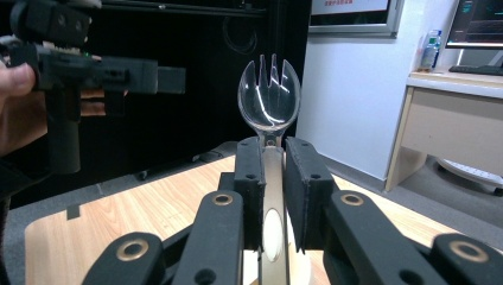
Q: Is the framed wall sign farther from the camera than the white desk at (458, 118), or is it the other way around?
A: the framed wall sign
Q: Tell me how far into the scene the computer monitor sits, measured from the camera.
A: about 142.6 cm
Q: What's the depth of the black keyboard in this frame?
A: about 135.9 cm
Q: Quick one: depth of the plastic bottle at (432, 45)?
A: about 134.6 cm
